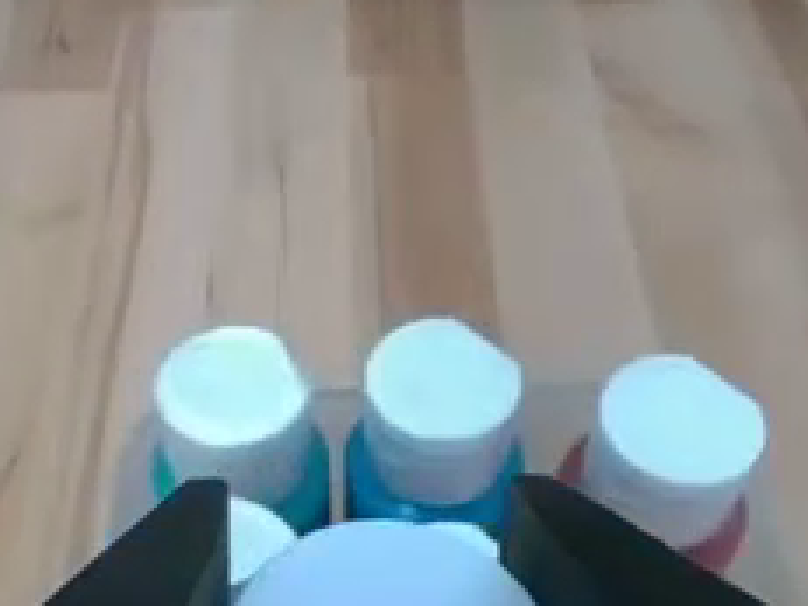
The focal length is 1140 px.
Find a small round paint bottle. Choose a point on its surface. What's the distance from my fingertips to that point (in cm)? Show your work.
Where the fingertips would meet: at (385, 527), depth ≈ 11.0 cm
Small round paint bottle: at (666, 460), depth ≈ 18.4 cm
Forward = object depth - fingertip depth = 18.4 - 11.0 = 7.4 cm
Right of the fingertips ≈ 5.3 cm
Down from the fingertips ≈ 0.2 cm
Total distance = √(forward² + right² + down²) = √(7.4² + 5.3² + 0.2²) = 9.1 cm
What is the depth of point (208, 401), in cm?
19.2
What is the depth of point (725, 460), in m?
0.182
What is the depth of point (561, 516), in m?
0.094
